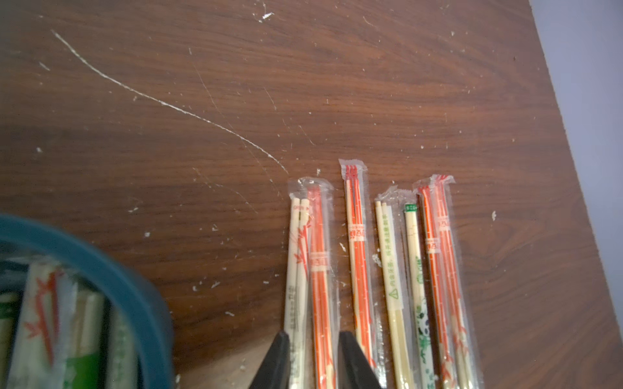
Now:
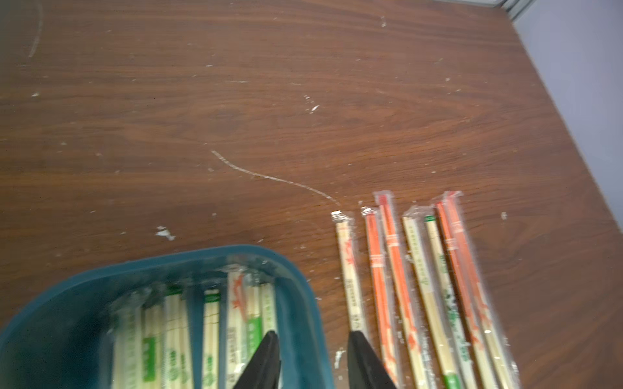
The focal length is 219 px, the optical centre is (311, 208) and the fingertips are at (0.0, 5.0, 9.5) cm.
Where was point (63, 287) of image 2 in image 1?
out of view
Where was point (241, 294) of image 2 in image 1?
[51, 310]
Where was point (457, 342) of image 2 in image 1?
[424, 377]
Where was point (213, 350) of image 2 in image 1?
out of view
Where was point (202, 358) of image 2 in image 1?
out of view
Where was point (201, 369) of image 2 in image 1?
out of view
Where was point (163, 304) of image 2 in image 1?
out of view
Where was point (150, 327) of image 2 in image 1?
out of view
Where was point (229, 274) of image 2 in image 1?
[32, 269]
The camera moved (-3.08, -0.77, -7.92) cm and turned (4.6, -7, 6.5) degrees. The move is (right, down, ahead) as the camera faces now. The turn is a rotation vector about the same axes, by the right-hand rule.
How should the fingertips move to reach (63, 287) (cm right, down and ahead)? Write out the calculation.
In image 1: out of view, so can't triangulate
Depth by eye ≈ 11.1 cm
Right of the camera ≈ -12.7 cm
Down from the camera ≈ 3.7 cm
Offset = (right, down, depth) - fingertips = (-12.7, 3.7, 11.1) - (0.0, 5.0, 9.5) = (-12.7, -1.3, 1.6) cm
Is that point where the fingertips would close? no
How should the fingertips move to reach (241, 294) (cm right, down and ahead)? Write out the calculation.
In image 1: (51, 310)
Lens distortion: small
With the camera's turn undone = (51, 310) rotated by (-4.6, 7, -6.5) degrees = (111, 344)
Shift in x = 111 - 241 = -130 px
Pixels from centre = 111 - 311 = -200 px
Depth = (focal length * move right - pixels from centre * move ahead) / shift = (219 * (-3.08) - (-200) * (-7.92)) / (-130) = (-674.52 - 1584) / (-130) = -2258.52 / (-130) = 17.4 cm
Right of the camera ≈ -5.6 cm
Down from the camera ≈ 6.4 cm
Offset = (right, down, depth) - fingertips = (-5.6, 6.4, 17.4) - (0.0, 5.0, 9.5) = (-5.6, 1.4, 7.9) cm
Is that point where the fingertips would close? no
